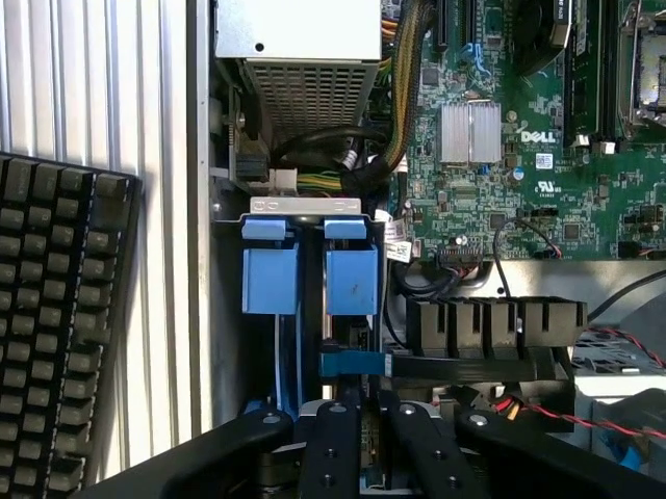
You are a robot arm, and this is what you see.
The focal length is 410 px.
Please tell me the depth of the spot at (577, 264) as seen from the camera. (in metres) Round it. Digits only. 0.32
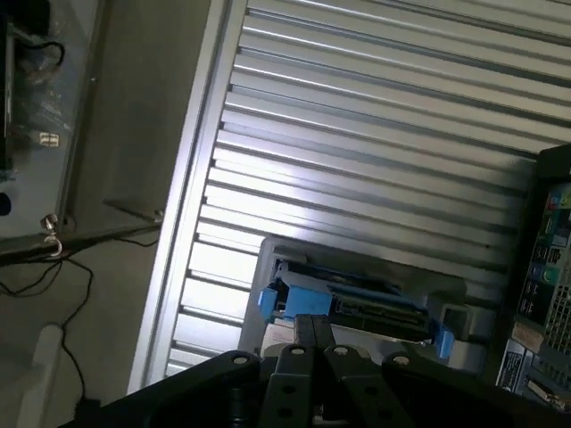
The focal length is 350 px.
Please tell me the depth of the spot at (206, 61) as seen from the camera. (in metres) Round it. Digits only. 0.36
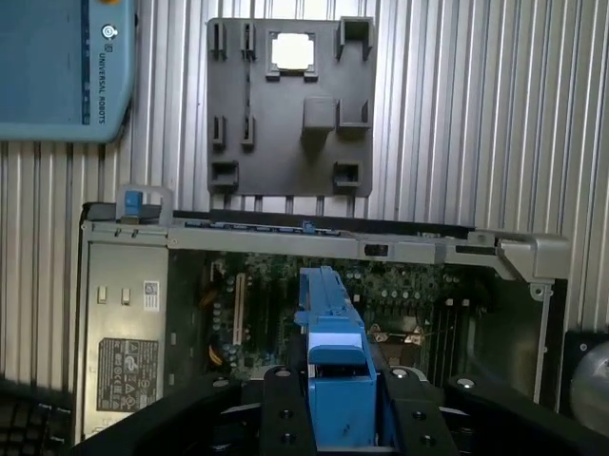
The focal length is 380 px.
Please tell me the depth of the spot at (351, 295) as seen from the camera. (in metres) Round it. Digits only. 0.46
